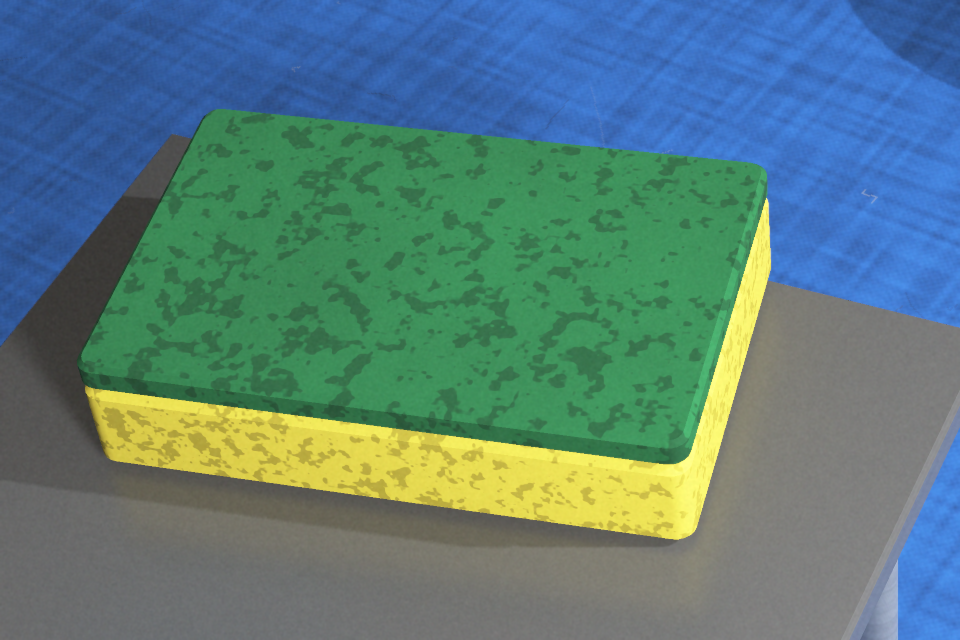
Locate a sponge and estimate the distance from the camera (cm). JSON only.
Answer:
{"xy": [437, 320], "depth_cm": 47.6}

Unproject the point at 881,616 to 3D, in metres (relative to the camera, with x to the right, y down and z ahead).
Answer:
(0.080, 0.059, 0.537)

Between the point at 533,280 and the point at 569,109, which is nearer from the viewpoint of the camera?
the point at 533,280

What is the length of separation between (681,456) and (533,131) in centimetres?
23.6

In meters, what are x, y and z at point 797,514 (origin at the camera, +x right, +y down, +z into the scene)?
(0.055, 0.034, 0.469)

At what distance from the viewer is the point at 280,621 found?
18.29 inches

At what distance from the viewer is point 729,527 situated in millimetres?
469

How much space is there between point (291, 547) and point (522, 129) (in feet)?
0.73

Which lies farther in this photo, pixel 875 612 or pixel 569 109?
pixel 569 109

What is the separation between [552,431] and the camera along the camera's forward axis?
0.46m

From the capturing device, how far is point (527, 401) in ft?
1.51

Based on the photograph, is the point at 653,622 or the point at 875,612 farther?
the point at 875,612

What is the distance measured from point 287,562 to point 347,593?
1.4cm

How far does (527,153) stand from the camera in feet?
1.66

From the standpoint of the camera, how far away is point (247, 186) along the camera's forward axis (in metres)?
0.51

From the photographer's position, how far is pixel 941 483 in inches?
22.79

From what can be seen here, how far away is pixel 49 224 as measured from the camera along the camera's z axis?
26.40 inches

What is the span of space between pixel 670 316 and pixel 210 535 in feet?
0.30
